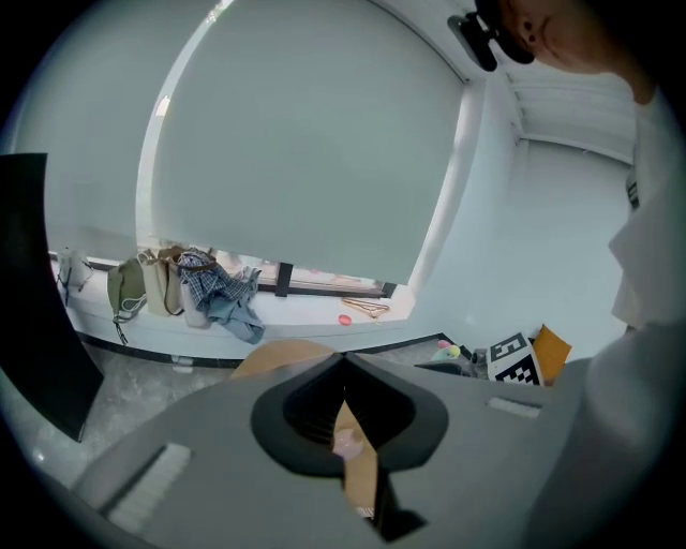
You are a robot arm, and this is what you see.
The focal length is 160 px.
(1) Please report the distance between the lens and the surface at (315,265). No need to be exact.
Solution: 94 cm.
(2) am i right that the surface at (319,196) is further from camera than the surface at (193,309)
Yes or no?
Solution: Yes.
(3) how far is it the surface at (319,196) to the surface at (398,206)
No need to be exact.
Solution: 50 cm.
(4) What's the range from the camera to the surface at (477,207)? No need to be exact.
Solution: 103 cm.
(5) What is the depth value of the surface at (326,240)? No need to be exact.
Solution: 90 cm.
